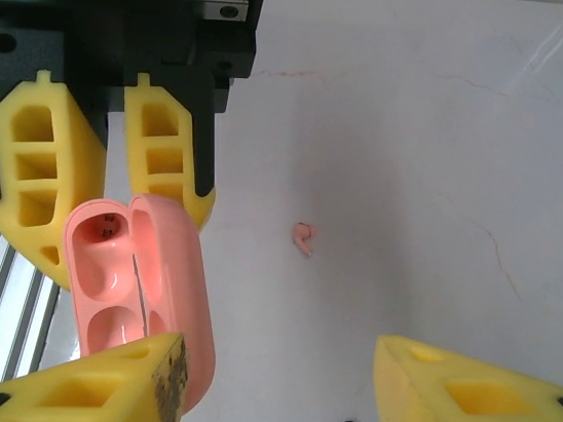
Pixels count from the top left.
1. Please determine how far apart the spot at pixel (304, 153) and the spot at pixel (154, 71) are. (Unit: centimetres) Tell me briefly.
Estimated: 32.9 centimetres.
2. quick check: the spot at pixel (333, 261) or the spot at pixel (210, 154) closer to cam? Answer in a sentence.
The spot at pixel (210, 154) is nearer.
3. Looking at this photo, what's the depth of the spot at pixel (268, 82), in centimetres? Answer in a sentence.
I'd say 48.2 centimetres.
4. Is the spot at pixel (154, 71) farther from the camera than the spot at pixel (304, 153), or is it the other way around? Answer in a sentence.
The farther one is the spot at pixel (304, 153).
